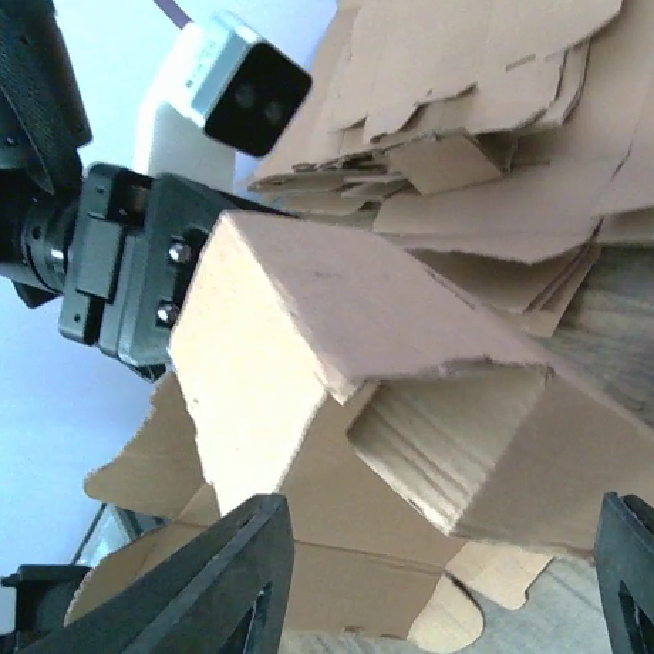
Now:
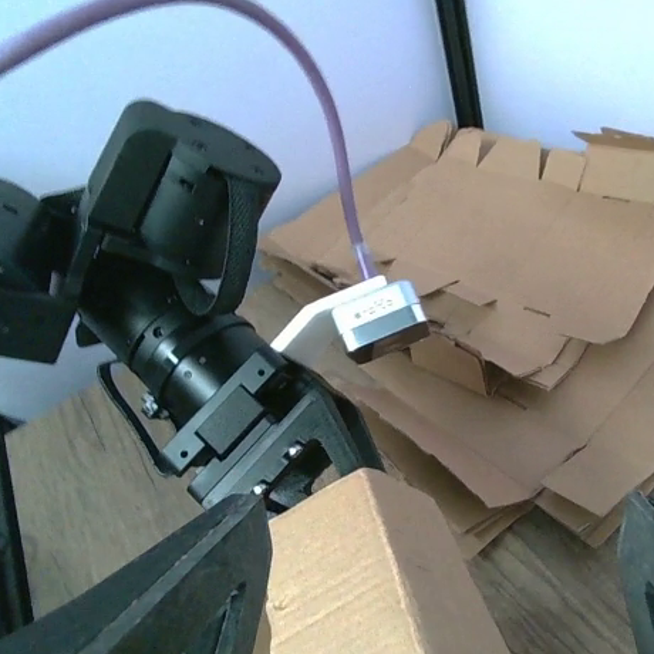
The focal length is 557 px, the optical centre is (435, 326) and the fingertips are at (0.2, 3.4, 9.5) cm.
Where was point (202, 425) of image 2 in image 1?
[77, 280]
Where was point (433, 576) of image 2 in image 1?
[343, 281]
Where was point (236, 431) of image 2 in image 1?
[108, 265]
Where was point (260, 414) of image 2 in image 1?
[122, 233]
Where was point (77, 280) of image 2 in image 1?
out of view
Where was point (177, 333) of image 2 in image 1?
[52, 223]
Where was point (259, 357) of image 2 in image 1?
[94, 177]
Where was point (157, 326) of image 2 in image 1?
[33, 227]
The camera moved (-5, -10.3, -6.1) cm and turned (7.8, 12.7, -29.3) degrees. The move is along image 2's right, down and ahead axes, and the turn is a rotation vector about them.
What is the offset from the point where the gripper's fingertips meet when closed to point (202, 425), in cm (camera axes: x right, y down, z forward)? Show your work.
Same point in image 1: (77, 280)
Lens distortion: small
With the camera's turn undone = (77, 280) rotated by (-7.8, -12.7, 29.3) degrees = (-46, 122)
Disparity in y = 122 - 425 = -303 px
Pixels from centre = 122 - 326 = -204 px
Depth = (focal length * move down - pixels from centre * move ahead) / disparity = (557 * (-10.3) - (-204) * (-6.1)) / (-303) = (-5737.1 - 1244.4) / (-303) = -6981.5 / (-303) = 23.0 cm
Right of the camera = (x - centre x) * depth / focal length = (202 - 435) * 23.0 / 557 = -9.6 cm
Down from the camera = (y - centre y) * depth / focal length = (425 - 326) * 23.0 / 557 = 4.1 cm
From the fingertips = (right, down, depth) - fingertips = (-9.6, 4.1, 23.0) - (0.2, 3.4, 9.5) = (-9.8, 0.7, 13.5) cm
Between the fingers? no
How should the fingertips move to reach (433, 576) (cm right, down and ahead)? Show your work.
Same point in image 1: (343, 281)
Lens distortion: small
With the camera's turn undone = (343, 281) rotated by (-7.8, -12.7, 29.3) degrees = (233, 280)
Disparity in y = 280 - 576 = -296 px
Pixels from centre = 280 - 326 = -46 px
Depth = (focal length * move down - pixels from centre * move ahead) / disparity = (557 * (-10.3) - (-46) * (-6.1)) / (-296) = (-5737.1 - 280.6) / (-296) = -6017.7 / (-296) = 20.3 cm
Right of the camera = (x - centre x) * depth / focal length = (433 - 435) * 20.3 / 557 = -0.1 cm
Down from the camera = (y - centre y) * depth / focal length = (576 - 326) * 20.3 / 557 = 9.1 cm
From the fingertips = (right, down, depth) - fingertips = (-0.1, 9.1, 20.3) - (0.2, 3.4, 9.5) = (-0.3, 5.7, 10.8) cm
Between the fingers? no
